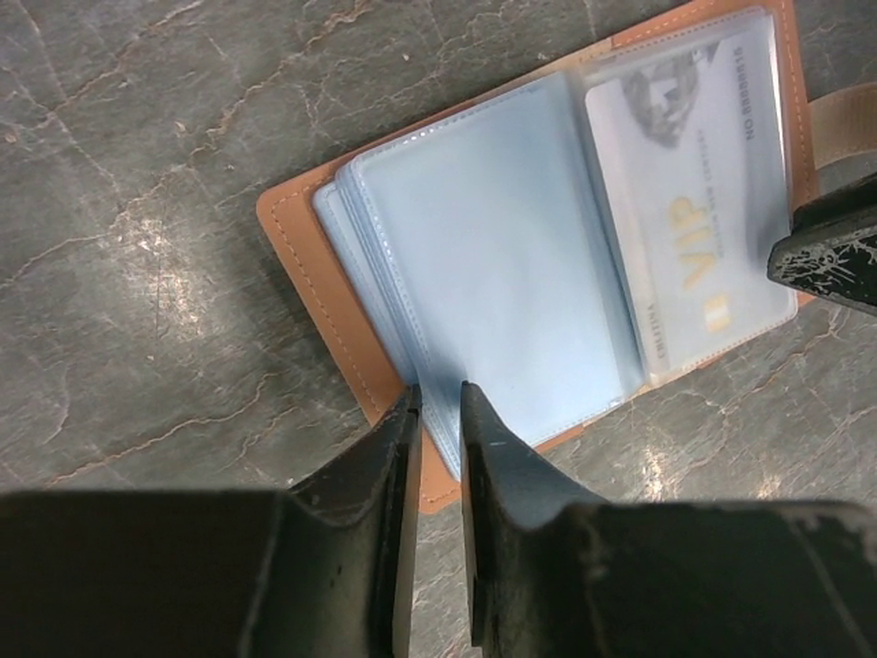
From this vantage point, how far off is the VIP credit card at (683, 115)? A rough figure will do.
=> It's about 14 cm away.
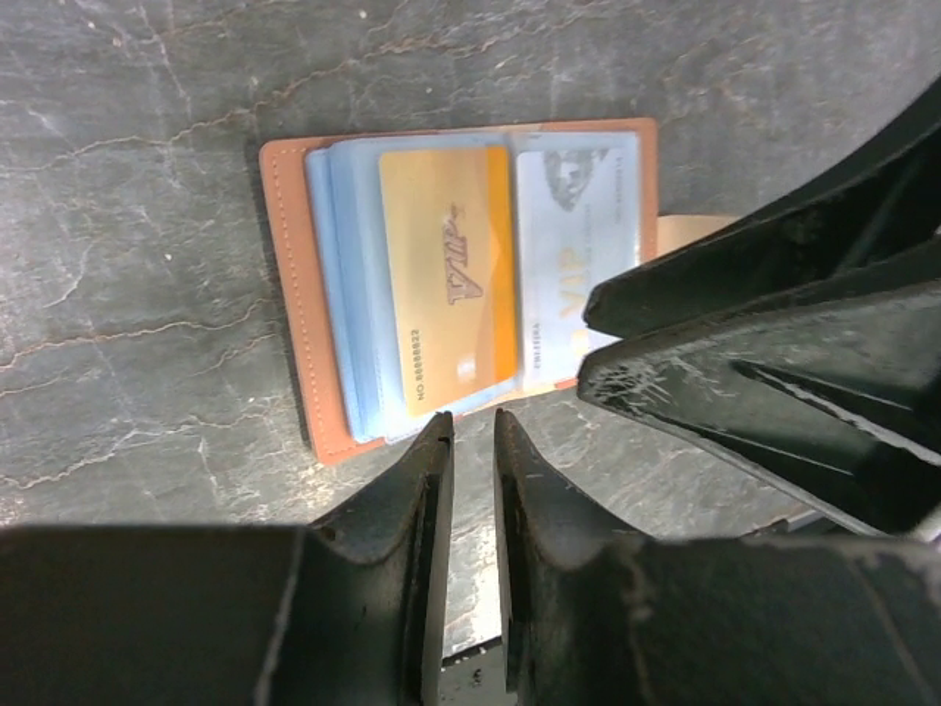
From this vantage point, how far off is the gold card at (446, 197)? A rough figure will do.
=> It's about 19 cm away.
